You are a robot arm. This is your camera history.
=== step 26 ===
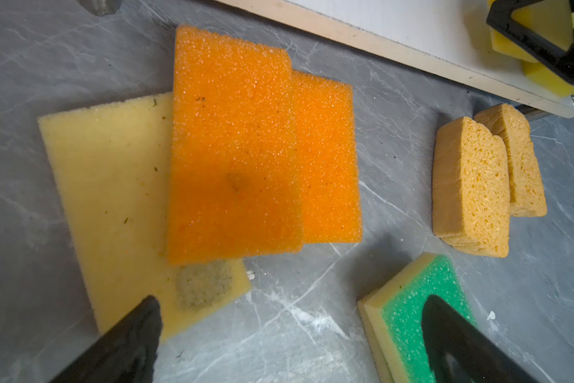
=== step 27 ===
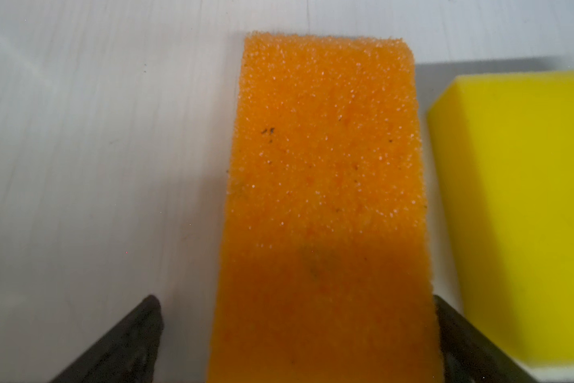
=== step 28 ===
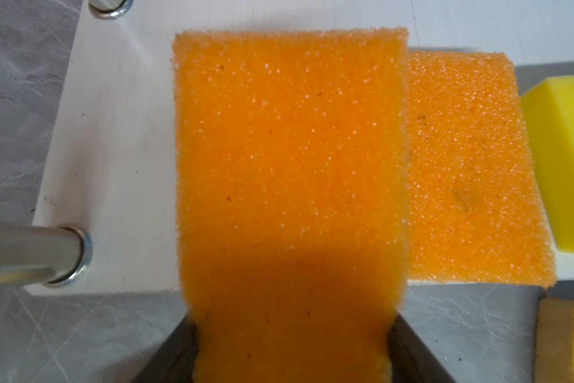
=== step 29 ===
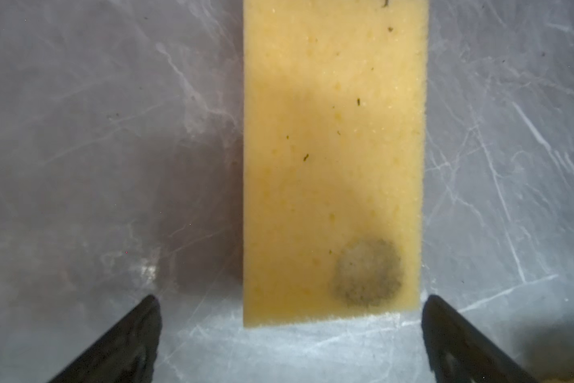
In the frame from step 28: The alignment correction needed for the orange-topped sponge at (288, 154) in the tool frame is 0.000 m left and 0.052 m up.
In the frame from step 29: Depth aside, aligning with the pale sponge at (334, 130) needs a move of 0.016 m right and 0.052 m up.
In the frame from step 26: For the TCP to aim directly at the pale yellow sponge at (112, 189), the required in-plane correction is 0.087 m left and 0.015 m up.
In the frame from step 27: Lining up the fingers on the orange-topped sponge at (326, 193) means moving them 0.012 m right and 0.037 m up.
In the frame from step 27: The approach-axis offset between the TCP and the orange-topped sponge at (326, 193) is 0.015 m.
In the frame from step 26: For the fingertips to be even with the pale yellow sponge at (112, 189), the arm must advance 0.053 m.
